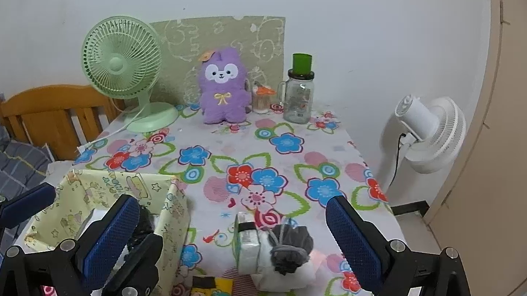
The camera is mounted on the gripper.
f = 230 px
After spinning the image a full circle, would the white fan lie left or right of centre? right
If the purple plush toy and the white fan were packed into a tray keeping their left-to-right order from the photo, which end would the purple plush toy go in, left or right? left
